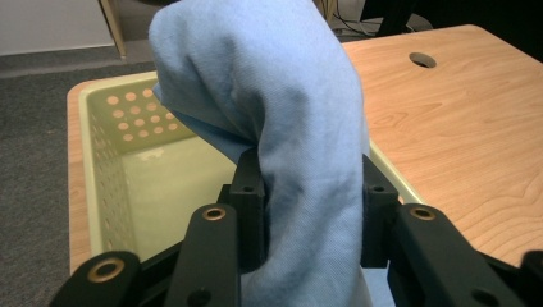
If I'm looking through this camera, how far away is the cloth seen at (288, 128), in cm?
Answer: 8.1 cm
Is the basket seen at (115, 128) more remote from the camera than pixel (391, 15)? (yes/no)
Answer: No
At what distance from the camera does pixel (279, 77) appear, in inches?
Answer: 3.1 in
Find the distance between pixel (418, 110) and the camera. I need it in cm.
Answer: 40.0 cm
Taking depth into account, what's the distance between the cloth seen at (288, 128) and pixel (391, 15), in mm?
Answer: 1697 mm
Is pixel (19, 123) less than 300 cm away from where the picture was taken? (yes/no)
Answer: Yes
